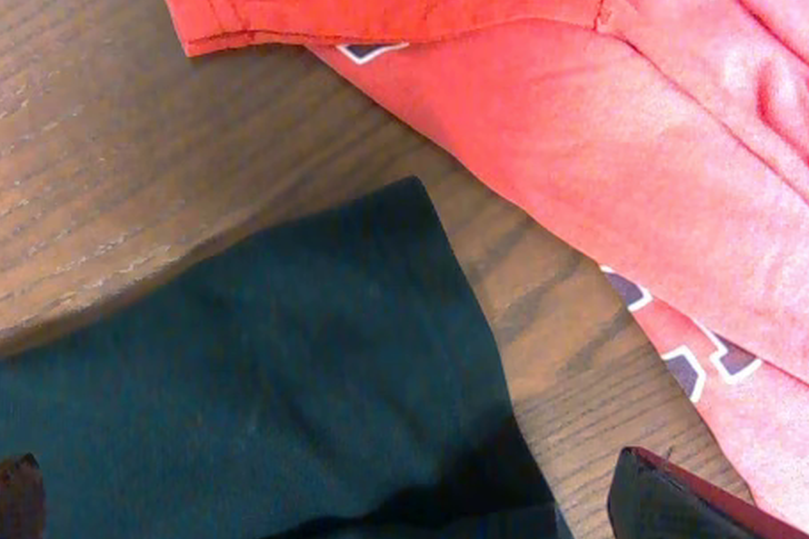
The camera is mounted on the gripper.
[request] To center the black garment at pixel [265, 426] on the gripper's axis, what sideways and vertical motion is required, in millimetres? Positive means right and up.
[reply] -18, -43
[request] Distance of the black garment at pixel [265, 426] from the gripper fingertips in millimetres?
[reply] 88
